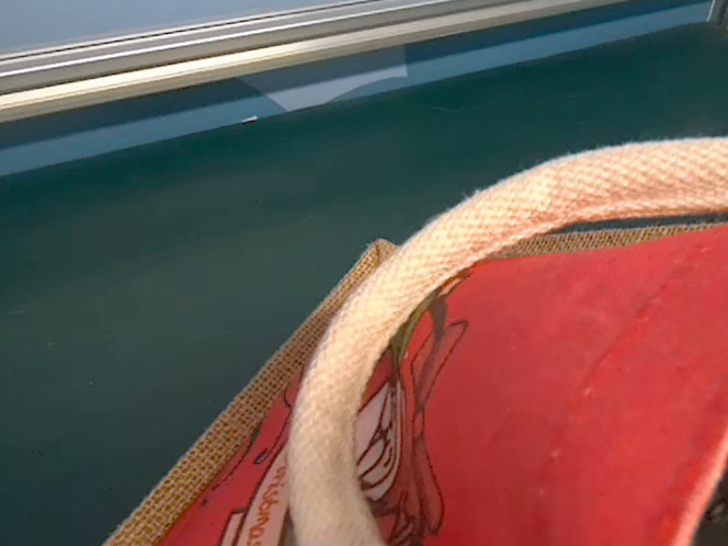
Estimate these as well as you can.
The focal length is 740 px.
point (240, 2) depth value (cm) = 61.3
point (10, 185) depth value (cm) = 58.2
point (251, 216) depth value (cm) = 55.6
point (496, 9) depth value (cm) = 64.9
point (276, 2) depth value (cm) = 62.4
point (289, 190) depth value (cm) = 57.4
